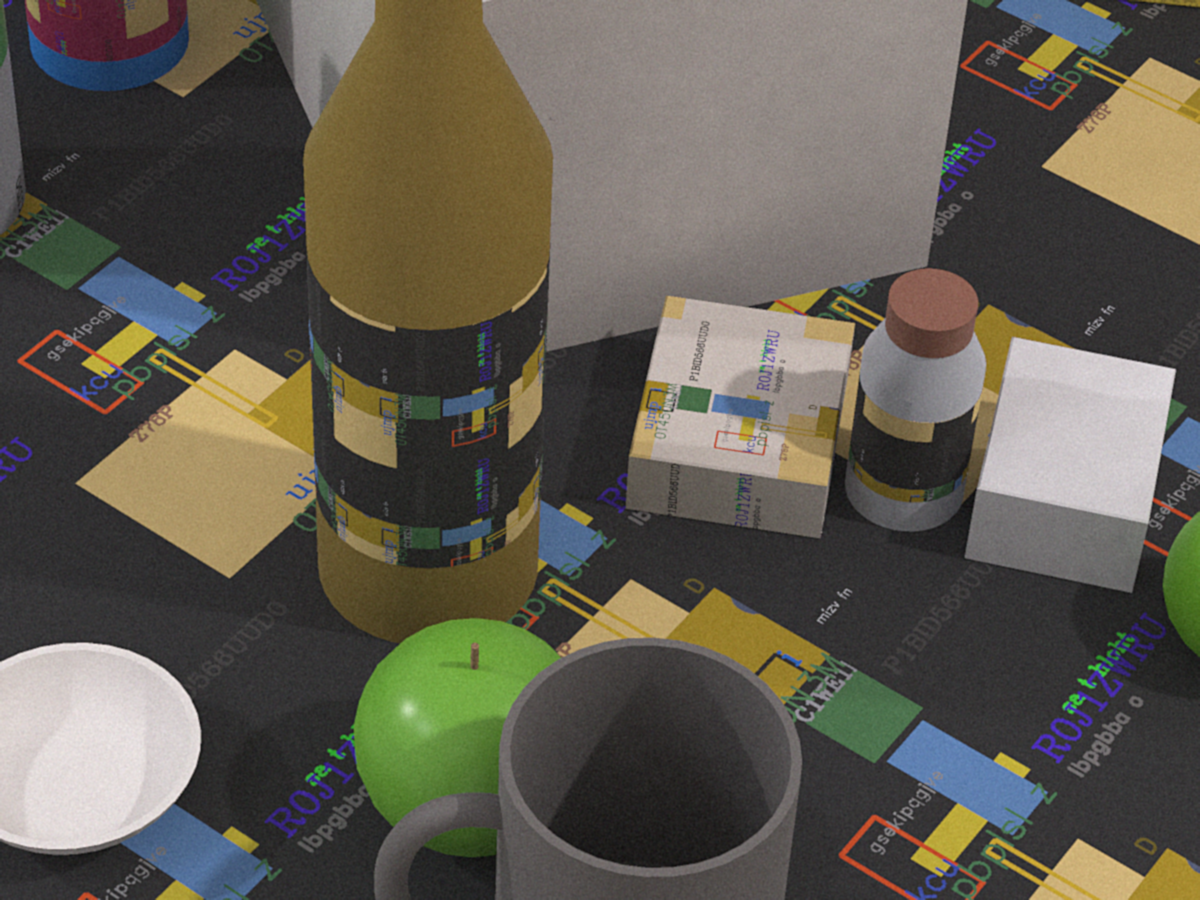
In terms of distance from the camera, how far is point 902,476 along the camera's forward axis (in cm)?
113.6

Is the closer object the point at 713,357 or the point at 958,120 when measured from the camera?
the point at 713,357

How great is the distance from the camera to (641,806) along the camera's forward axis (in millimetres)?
1027

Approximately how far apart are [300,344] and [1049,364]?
273mm

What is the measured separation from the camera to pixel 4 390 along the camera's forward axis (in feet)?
3.891

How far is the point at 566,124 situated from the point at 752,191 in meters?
0.089

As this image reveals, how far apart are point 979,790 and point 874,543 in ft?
0.365

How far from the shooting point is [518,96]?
984 millimetres

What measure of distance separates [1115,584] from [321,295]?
306 mm

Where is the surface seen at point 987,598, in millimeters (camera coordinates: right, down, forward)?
(134, 51, 1136)

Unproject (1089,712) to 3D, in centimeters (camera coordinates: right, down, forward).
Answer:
(16.4, 8.8, 110.3)

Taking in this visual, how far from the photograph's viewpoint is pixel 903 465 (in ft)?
3.713

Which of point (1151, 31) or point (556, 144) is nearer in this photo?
point (556, 144)

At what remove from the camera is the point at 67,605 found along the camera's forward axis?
3.667ft

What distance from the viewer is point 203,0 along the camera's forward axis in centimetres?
134.2

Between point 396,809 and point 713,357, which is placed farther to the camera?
point 713,357

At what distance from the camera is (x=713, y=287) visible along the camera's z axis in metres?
1.217
